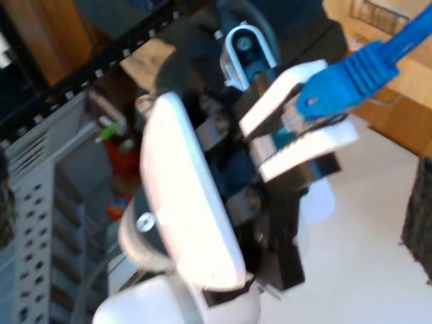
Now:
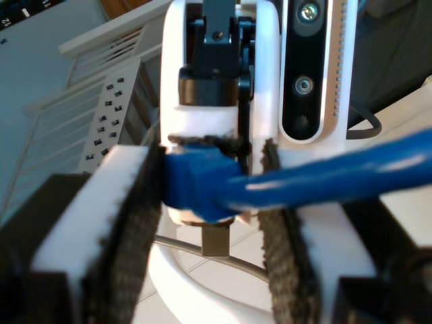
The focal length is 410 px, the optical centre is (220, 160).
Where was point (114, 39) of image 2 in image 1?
[21, 149]
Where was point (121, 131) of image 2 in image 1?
[50, 239]
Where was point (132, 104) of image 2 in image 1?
[56, 208]
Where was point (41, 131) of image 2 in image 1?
out of view
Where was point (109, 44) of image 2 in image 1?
[17, 155]
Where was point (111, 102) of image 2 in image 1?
[32, 213]
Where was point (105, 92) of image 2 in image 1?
[23, 204]
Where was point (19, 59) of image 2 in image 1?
out of view
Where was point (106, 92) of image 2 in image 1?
[24, 204]
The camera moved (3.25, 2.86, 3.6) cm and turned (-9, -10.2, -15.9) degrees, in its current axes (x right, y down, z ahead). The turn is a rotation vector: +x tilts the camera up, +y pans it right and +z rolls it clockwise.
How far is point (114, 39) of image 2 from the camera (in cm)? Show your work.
Same point in image 1: (21, 149)
Lens distortion: small
Without the rotation = (21, 149) rotated by (9, 10.2, 15.9) degrees = (119, 45)
Shift in y = 45 - 39 = 6 px, too small to triangulate
Estimated depth: about 284.8 cm
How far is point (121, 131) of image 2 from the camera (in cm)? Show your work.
Same point in image 1: (50, 239)
Lens distortion: small
Without the rotation = (50, 239) rotated by (9, 10.2, 15.9) degrees = (126, 135)
Shift in x = 126 - 121 = 5 px, too small to triangulate
Estimated depth: about 263.9 cm
